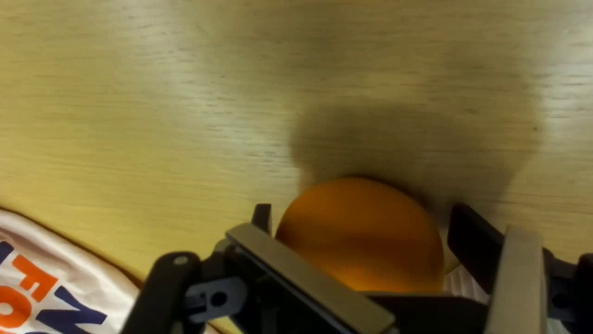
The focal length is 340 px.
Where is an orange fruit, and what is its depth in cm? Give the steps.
Pixel: (355, 226)
Opposite edges: (301, 194), (442, 280)
Size in pixels = sqrt((442 - 301)^2 + (280 - 194)^2) = 165 px
Actual size ≈ 6.6 cm
Distance from the camera = focal length * actual size / size in pixels = 340 * 6.6 / 165 = 13.6 cm
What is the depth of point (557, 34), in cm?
11.2
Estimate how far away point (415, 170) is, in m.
0.155
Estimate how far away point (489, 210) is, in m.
0.158
